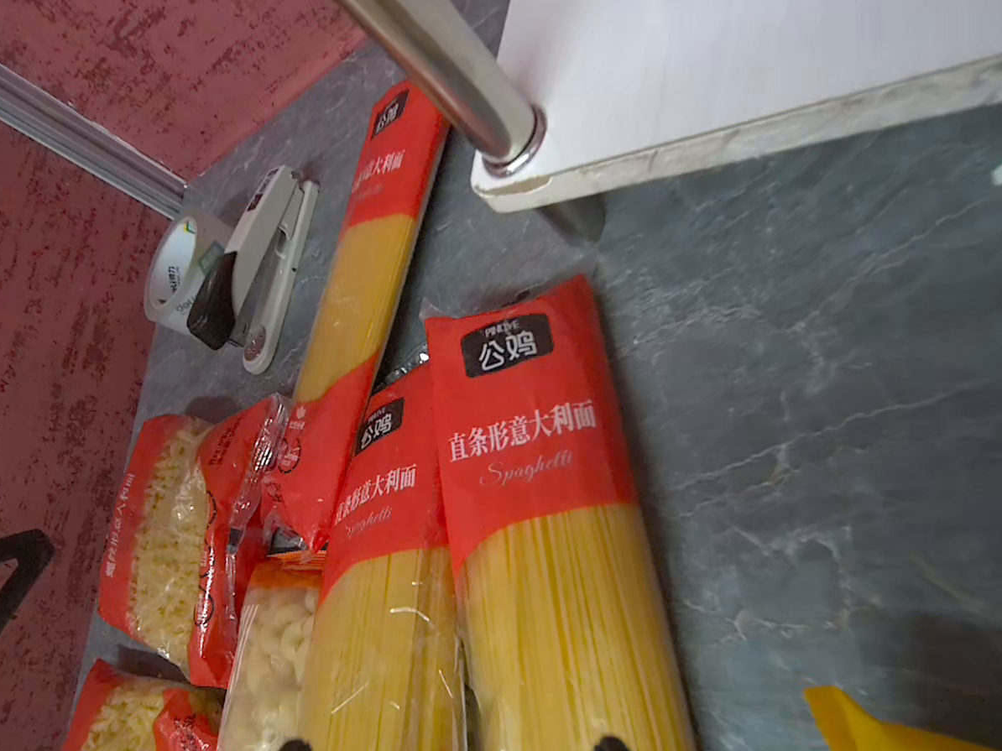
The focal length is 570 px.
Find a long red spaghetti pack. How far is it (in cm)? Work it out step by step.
Pixel: (572, 657)
Opposite edges: (466, 633), (665, 615)
Apparent size = √((665 - 466)² + (633 - 615)²) = 200 px
Actual size ≈ 7.5 cm
Distance from the camera = focal length · actual size / apparent size = 570 · 7.5 / 200 = 21.4 cm
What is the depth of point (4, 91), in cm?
56.8
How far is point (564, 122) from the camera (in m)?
0.221
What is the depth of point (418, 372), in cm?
30.7
